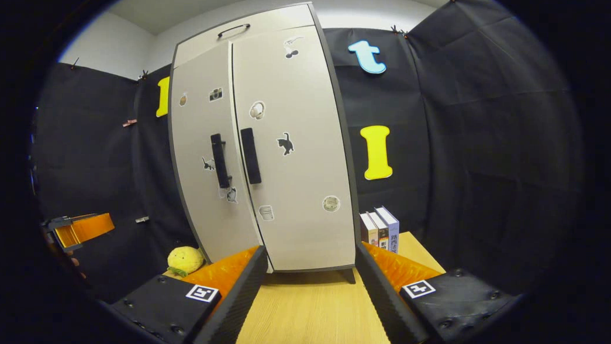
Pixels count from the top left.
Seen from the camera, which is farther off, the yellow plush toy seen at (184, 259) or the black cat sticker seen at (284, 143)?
The yellow plush toy.
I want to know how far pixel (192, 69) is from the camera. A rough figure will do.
0.41m.
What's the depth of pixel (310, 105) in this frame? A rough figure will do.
0.42m.
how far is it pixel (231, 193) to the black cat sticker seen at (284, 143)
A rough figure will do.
0.20m.
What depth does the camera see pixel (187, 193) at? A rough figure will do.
0.49m.
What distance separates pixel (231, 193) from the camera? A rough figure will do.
0.46m.
